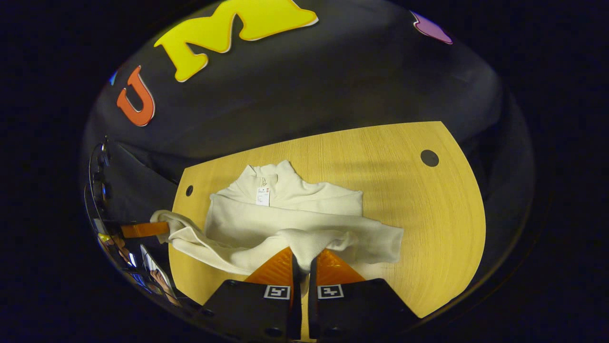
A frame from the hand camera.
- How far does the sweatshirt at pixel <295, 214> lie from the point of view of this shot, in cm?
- Around 33.5 cm.
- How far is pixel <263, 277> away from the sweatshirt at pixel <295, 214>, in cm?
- I get 25.8 cm.
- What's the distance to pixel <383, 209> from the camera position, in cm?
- The camera is 29.4 cm from pixel <383, 209>.
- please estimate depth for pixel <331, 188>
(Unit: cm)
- Maybe 34.7 cm.
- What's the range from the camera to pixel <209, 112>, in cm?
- 33.6 cm.
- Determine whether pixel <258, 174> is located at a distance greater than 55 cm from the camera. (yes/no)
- no
